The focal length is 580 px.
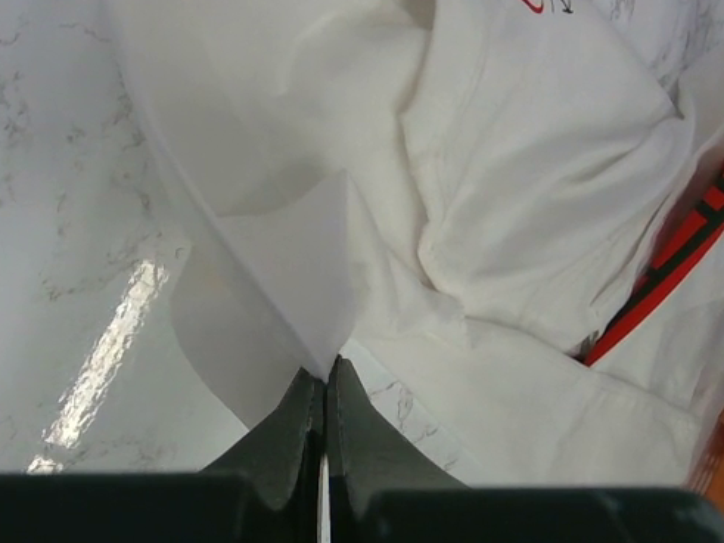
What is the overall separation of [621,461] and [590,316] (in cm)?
17.1

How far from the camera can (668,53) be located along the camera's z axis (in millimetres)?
398

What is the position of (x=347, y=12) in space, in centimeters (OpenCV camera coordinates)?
(-0.6, -10.5, 24.0)

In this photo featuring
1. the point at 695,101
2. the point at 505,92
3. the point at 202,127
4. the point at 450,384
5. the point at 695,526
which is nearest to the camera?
the point at 695,526

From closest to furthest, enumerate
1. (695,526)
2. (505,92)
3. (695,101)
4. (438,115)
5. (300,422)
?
(695,526), (300,422), (438,115), (505,92), (695,101)

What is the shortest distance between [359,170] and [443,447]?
0.19 meters

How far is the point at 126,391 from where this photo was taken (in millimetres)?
234

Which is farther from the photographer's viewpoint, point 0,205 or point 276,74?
point 276,74

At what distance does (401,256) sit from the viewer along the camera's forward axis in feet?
0.99

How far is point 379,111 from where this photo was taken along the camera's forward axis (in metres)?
0.25

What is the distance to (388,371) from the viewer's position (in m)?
0.32

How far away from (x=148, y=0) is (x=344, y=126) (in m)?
0.09

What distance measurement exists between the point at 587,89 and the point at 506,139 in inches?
2.72

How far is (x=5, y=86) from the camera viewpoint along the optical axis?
187mm

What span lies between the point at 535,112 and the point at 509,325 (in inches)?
5.03

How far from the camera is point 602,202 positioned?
1.227 feet

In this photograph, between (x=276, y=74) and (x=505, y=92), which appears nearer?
(x=276, y=74)

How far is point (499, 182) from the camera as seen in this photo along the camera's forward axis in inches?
12.94

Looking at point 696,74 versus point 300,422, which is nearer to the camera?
point 300,422

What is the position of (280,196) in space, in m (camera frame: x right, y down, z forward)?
(-0.035, -0.032, 0.252)

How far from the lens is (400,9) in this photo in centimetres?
25.8

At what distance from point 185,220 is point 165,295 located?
3.3 cm

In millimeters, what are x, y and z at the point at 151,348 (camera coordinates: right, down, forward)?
(-88, 32, 236)
